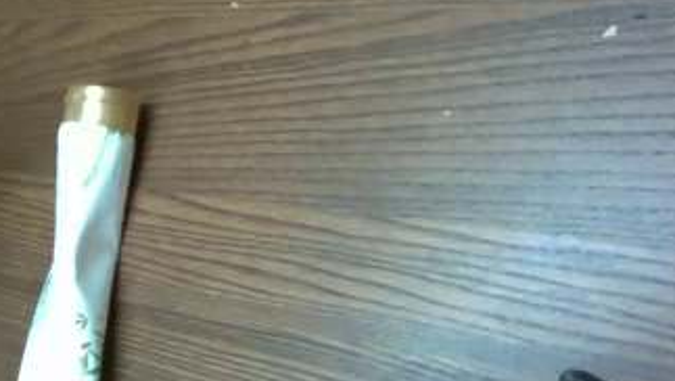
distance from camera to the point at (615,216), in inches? Approx. 13.8 in
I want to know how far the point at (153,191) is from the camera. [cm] Approx. 42.7 cm
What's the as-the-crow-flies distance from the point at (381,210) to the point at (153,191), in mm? Approx. 148 mm
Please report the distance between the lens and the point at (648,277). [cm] Approx. 34.1 cm
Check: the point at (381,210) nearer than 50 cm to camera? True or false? True
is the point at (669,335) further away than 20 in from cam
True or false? False
